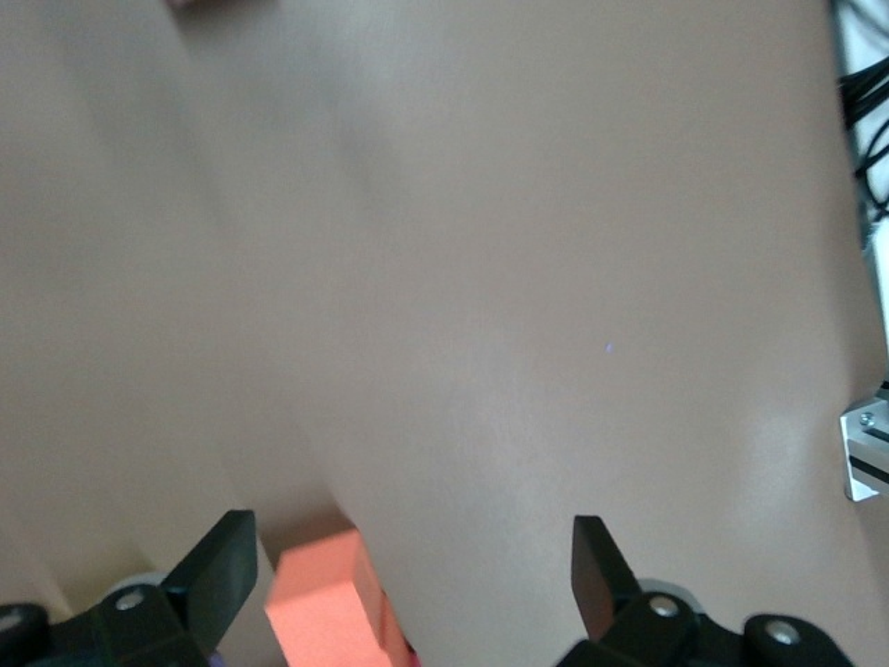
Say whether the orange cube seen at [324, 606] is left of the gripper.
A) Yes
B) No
A
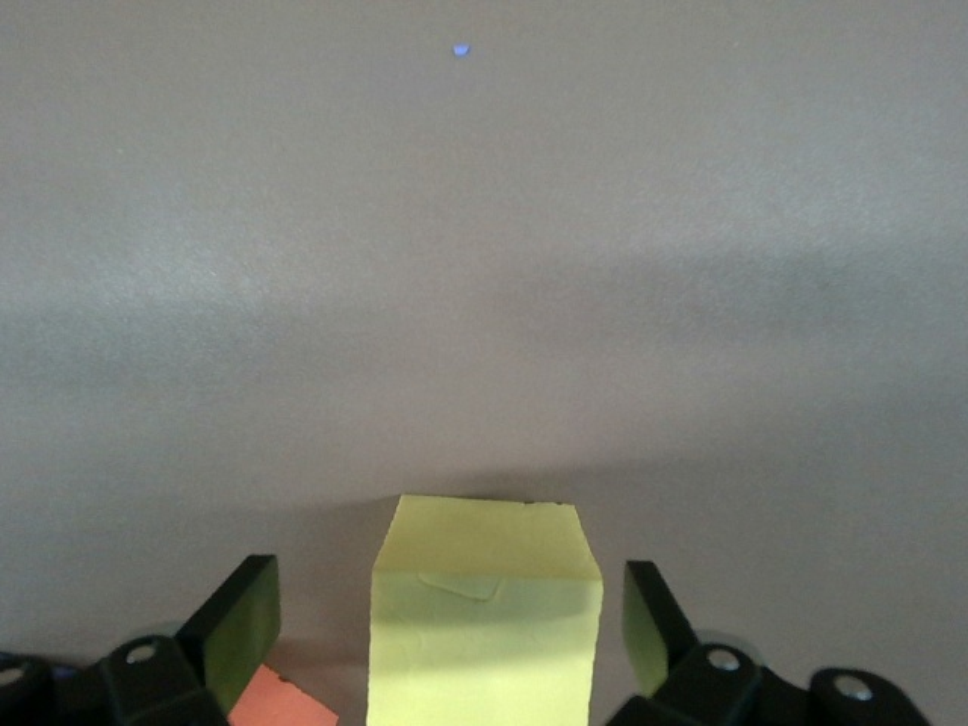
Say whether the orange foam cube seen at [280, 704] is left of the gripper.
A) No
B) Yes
B
